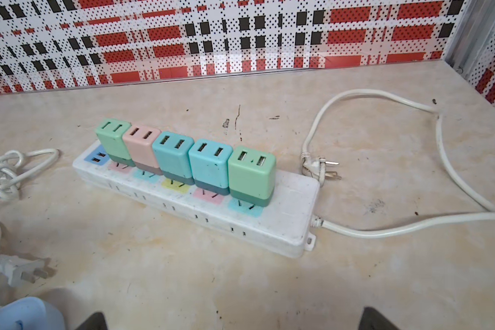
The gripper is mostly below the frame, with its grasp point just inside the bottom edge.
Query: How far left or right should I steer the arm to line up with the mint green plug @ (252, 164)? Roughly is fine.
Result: 2 centimeters right to line up with the mint green plug @ (252, 164).
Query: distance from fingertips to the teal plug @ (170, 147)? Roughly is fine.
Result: About 19 centimeters.
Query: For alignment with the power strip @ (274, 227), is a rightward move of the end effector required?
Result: Yes.
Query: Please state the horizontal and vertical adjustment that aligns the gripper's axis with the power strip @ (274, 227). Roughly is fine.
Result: To center the power strip @ (274, 227) on the tool axis, the gripper moves 4 centimeters right and 5 centimeters down.
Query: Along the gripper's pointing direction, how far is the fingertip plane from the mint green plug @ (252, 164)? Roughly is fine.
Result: I'd say 14 centimeters.
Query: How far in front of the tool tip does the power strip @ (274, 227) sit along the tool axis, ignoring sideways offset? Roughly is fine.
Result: Close to 13 centimeters.
